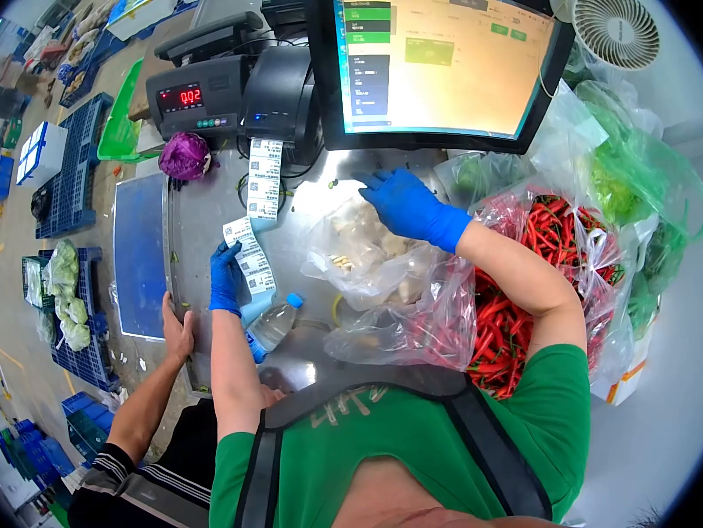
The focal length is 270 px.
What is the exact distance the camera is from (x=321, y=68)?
305mm

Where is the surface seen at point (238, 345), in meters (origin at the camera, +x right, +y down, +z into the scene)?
(-0.192, 0.140, 0.421)

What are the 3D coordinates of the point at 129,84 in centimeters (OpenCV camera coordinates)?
(-137.2, -113.3, 96.2)

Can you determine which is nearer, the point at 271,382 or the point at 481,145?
the point at 481,145

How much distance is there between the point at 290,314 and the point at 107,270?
1765mm

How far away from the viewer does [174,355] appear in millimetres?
480

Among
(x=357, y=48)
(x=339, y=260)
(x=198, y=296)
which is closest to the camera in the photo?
(x=357, y=48)

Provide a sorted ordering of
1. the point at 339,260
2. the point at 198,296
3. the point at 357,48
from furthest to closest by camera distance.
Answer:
the point at 198,296, the point at 339,260, the point at 357,48

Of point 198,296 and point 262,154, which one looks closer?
point 262,154

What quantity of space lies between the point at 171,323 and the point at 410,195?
0.551 meters

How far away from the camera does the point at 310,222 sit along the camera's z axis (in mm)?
534

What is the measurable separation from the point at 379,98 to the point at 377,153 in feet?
0.572

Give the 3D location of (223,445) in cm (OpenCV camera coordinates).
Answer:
(-16.0, 23.5, 26.1)

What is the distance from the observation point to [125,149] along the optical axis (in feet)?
3.532

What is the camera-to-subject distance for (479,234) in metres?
0.313

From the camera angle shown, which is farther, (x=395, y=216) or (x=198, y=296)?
(x=198, y=296)

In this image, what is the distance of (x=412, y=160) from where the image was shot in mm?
536

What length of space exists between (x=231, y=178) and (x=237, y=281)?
0.225 meters

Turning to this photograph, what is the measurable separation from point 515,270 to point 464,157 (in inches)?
10.75

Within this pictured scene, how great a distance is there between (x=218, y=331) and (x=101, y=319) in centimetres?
176.6

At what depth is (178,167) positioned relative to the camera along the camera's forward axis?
445 millimetres

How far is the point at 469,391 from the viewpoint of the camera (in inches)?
9.94

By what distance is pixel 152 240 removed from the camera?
2.475ft
